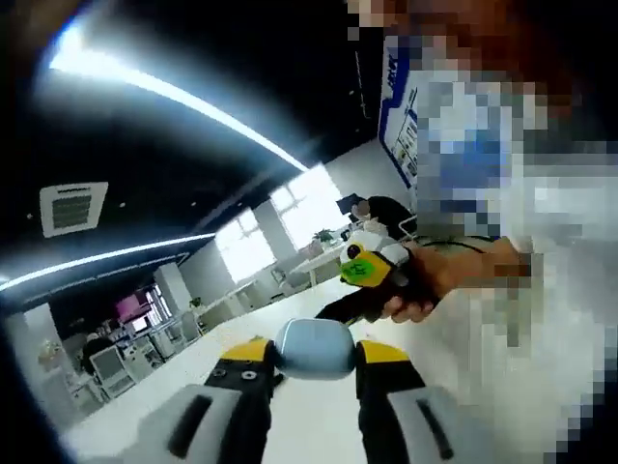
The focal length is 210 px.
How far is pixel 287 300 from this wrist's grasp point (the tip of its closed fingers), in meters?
0.906

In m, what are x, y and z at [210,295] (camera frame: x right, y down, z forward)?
(-3.419, 1.641, 5.957)

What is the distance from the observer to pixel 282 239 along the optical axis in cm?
536.1

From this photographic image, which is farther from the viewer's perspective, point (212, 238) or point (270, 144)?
point (212, 238)

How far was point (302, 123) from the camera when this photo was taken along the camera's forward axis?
302.5 cm

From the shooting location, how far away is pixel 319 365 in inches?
3.70

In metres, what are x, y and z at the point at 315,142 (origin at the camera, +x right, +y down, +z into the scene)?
(0.029, -2.127, 3.845)

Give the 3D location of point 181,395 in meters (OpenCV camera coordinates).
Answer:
(-0.048, 0.055, 0.047)

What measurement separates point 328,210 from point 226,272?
355.8 centimetres

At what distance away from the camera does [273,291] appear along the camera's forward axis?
548.3 centimetres

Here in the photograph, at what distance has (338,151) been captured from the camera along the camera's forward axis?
4.697 m

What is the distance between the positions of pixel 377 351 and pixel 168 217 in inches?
171.11

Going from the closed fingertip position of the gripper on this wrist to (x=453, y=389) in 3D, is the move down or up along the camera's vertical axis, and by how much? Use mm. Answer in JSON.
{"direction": "down", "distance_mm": 97}

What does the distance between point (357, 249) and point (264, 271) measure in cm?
548.4

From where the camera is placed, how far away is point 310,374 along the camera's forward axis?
0.094 metres

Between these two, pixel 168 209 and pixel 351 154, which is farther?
pixel 351 154

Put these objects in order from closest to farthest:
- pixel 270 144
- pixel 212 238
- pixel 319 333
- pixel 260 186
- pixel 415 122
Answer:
pixel 319 333 < pixel 415 122 < pixel 270 144 < pixel 260 186 < pixel 212 238

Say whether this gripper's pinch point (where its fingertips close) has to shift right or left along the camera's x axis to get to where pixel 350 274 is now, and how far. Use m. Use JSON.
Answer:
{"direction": "right", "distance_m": 0.031}

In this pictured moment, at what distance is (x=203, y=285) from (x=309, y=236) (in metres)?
3.987

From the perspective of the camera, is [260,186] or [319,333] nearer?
[319,333]

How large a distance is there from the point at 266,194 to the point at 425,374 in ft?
17.926

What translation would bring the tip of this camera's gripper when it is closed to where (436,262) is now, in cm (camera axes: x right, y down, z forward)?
(15.7, -2.9, 9.8)

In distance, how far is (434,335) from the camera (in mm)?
235

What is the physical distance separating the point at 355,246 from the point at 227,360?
22.8cm

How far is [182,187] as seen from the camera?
9.139ft

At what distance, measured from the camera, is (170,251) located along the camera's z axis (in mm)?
4924

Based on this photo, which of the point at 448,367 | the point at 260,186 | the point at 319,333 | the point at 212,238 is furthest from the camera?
the point at 212,238
